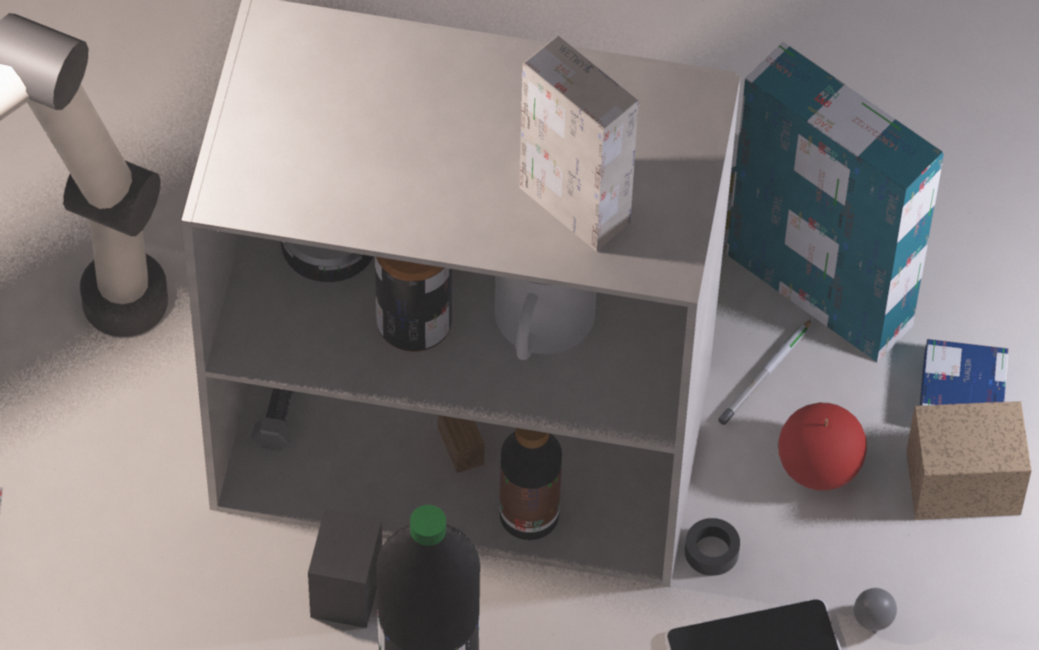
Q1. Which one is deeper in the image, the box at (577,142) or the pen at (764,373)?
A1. The pen

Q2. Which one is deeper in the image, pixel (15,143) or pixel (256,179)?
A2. Pixel (15,143)

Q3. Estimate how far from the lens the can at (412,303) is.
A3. 354cm

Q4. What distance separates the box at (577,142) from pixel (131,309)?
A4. 73cm

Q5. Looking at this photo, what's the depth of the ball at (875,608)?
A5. 371cm

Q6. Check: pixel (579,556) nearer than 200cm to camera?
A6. Nope

